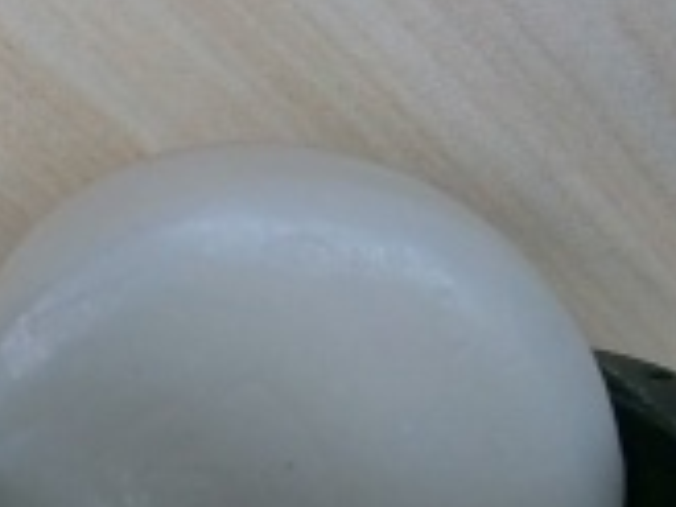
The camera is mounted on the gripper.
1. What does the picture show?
A blurry close-up of a smooth, rounded, whitish object against a pale wood-grain surface, with something dark at the right edge.
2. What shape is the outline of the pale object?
Rounded, with a curved edge
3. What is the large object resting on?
It is on a light surface with a wood-like grain.
4. How far back from the lens is the surface at (x=628, y=179)? Answer in cm. Answer in a sentence.
The surface at (x=628, y=179) appears at a camera distance of 13.0cm.
5. What's the distance to the surface at (x=517, y=162) from the camera position? Answer in cm. Answer in a sentence.
As far as I can tell, the surface at (x=517, y=162) is 12.7cm from the camera.
6. From the camera, how far is the spot @ (x=274, y=471)? Answer in cm. Answer in a sentence.
The range from the camera to the spot @ (x=274, y=471) is 7.2cm.
7. The surface at (x=166, y=302) — depth? Answer in cm. Answer in a sentence.
The surface at (x=166, y=302) is at a depth of 6.9cm.
